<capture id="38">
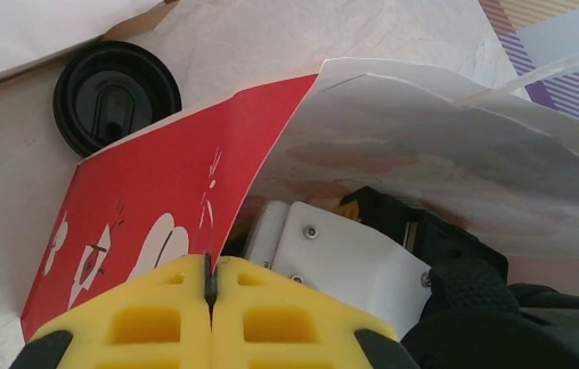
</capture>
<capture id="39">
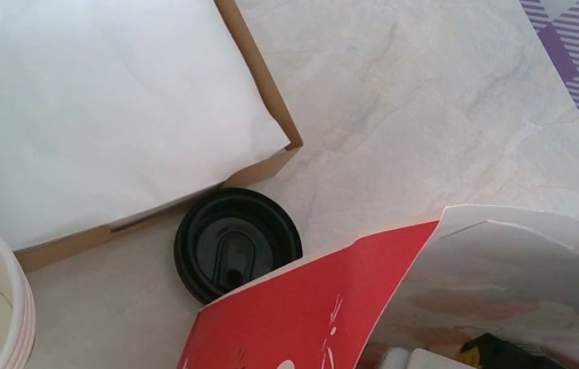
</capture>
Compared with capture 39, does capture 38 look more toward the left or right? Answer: Right.
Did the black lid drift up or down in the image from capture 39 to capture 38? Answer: Up.
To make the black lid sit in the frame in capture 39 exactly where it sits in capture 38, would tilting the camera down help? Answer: Yes.
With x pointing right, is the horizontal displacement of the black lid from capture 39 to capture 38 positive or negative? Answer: Negative.
